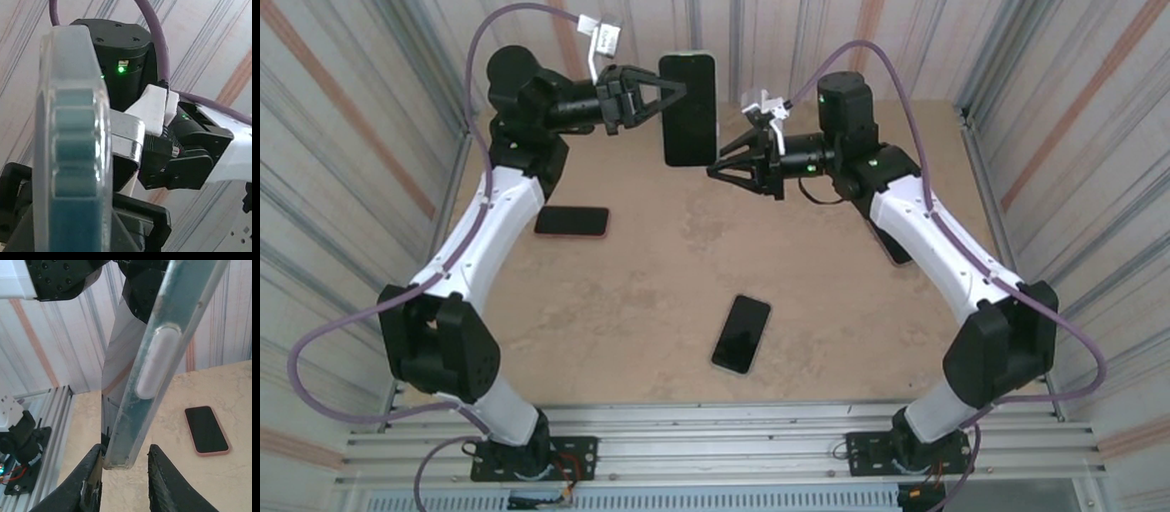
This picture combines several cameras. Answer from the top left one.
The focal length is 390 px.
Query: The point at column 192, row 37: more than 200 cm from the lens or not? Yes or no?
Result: no
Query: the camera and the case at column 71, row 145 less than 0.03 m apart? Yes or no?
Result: no
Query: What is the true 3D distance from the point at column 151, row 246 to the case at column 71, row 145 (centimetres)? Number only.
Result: 18.4
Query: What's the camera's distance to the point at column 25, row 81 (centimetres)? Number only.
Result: 75.1
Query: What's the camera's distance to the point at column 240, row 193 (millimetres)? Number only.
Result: 915
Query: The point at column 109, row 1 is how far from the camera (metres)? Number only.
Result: 0.711
